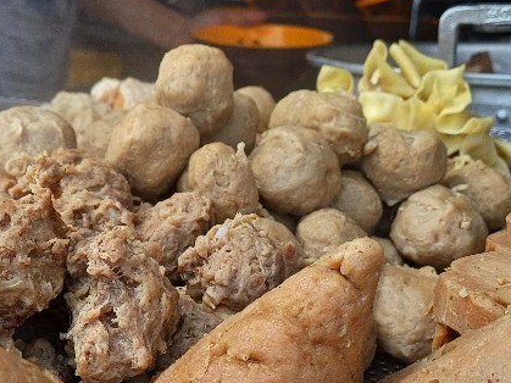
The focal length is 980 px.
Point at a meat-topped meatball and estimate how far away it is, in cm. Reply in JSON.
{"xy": [118, 307], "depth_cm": 37.5}
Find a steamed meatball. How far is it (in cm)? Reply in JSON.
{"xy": [4, 260], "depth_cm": 36.4}
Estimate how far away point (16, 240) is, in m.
0.37
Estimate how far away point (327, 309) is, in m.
0.36
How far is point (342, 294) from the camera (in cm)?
35.7
